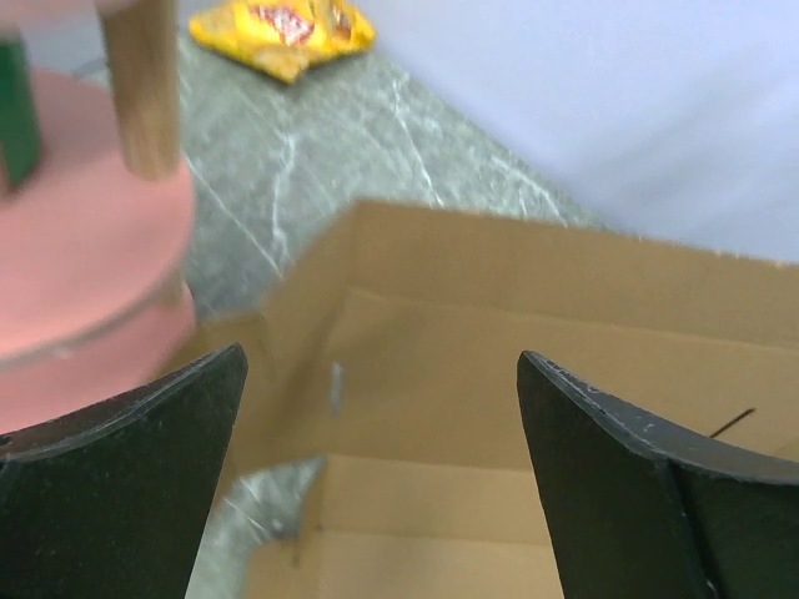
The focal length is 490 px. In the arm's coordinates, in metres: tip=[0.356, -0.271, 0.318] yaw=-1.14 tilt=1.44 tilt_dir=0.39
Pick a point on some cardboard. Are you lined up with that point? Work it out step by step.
Cardboard: pixel (383, 348)
Spot straight below the gripper: (269, 509)
Error right in the picture ≈ 0.039 m
Error up in the picture ≈ 0.069 m
Picture right, in the arm's axes = (cos(yaw), sin(yaw)) = (cos(-1.14), sin(-1.14)) = (0.418, -0.909)
Picture up, in the arm's axes = (-sin(yaw), cos(yaw)) = (0.909, 0.418)
Move = error right × picture right + error up × picture up = 0.039 × (0.418, -0.909) + 0.069 × (0.909, 0.418) = (0.079, -0.007) m
Target = tip + move = (0.356, -0.271) + (0.079, -0.007) = (0.435, -0.278) m
Distance to move = √(0.079² + (-0.007)²) = 0.079 m
Lined up (within 0.02 m)? 0.079 ≥ 0.02, so no
